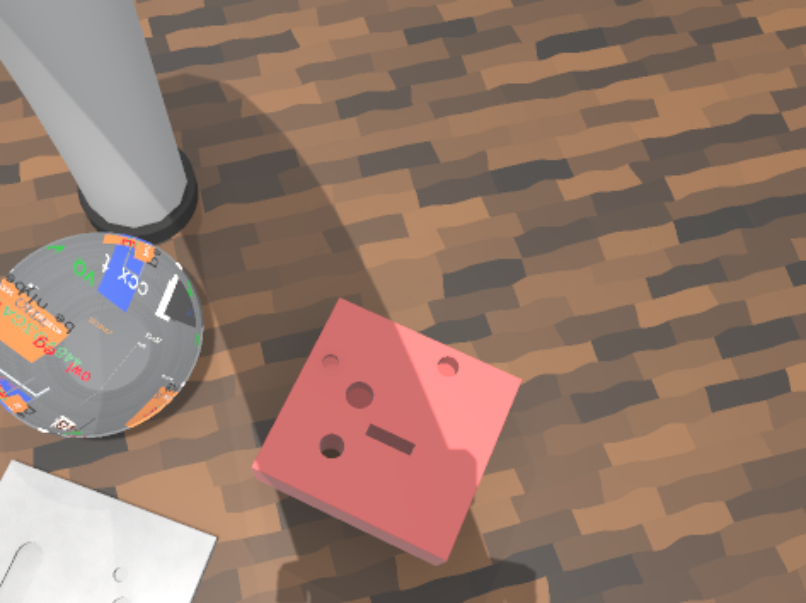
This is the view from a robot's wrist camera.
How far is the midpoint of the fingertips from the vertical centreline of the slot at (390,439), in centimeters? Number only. 13.2
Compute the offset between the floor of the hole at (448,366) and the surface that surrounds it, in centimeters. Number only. 1.5
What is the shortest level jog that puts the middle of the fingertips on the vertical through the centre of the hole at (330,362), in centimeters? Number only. 17.9
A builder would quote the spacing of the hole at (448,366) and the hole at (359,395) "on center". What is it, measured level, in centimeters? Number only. 6.4
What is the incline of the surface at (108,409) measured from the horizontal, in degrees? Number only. 40
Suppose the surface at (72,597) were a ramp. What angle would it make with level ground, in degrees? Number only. 0
